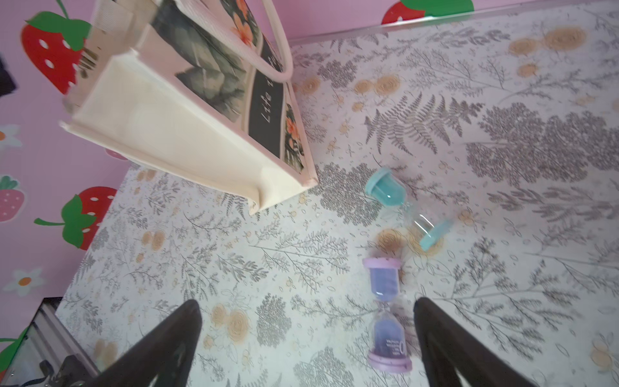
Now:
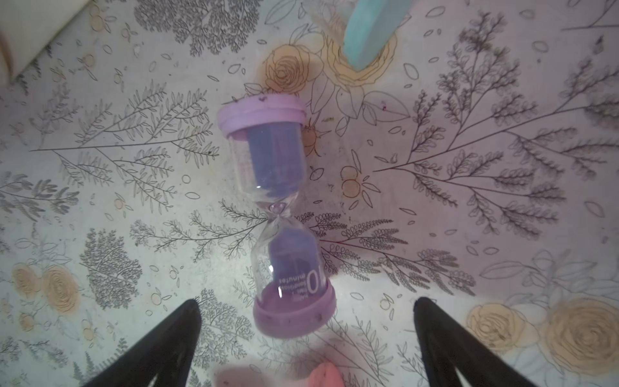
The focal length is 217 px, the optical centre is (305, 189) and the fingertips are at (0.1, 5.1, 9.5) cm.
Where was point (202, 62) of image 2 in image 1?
[348, 227]
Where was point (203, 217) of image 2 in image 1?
[335, 302]
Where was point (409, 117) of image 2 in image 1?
[451, 275]
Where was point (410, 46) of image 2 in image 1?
[450, 243]
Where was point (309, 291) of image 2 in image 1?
[400, 351]
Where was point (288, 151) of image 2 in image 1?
[392, 280]
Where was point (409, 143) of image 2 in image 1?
[452, 288]
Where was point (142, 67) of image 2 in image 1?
[318, 222]
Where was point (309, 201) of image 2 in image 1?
[397, 307]
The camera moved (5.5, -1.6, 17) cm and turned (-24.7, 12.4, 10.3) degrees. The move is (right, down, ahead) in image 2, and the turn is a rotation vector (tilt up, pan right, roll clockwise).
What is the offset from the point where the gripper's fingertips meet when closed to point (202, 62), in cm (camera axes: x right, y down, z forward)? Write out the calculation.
Match in image 1: (348, 227)
Lens distortion: small
Corrected for the turn = (348, 227) rotated by (24.7, -12.4, -10.3) degrees = (298, 128)
Disparity in x = 298 − 202 = 96 px
Pixels from centre = 298 − 305 = -7 px
Depth = (focal length × move right − pixels from centre × move ahead) / disparity = (217 × 5.5 − (-7) × 17) / 96 = (1193.5 − (-119)) / 96 = 1312.5 / 96 = 13.7 cm
Right of the camera ≈ -6.5 cm
Down from the camera ≈ -7.5 cm
Offset = (right, down, depth) − fingertips = (-6.5, -7.5, 13.7) − (0.1, 5.1, 9.5) = (-6.6, -12.6, 4.2) cm
Would the fingertips close on that exact spot? no
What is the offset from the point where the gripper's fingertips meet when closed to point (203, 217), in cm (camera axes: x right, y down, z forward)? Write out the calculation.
Match in image 1: (335, 302)
Lens distortion: small
Corrected for the turn = (335, 302) rotated by (24.7, -12.4, -10.3) degrees = (296, 197)
Disparity in x = 296 − 203 = 93 px
Pixels from centre = 296 − 305 = -9 px
Depth = (focal length × move right − pixels from centre × move ahead) / disparity = (217 × 5.5 − (-9) × 17) / 93 = (1193.5 − (-153)) / 93 = 1346.5 / 93 = 14.5 cm
Right of the camera ≈ -6.7 cm
Down from the camera ≈ 1.7 cm
Offset = (right, down, depth) − fingertips = (-6.7, 1.7, 14.5) − (0.1, 5.1, 9.5) = (-6.8, -3.4, 5.0) cm
Would the fingertips close on that exact spot? no
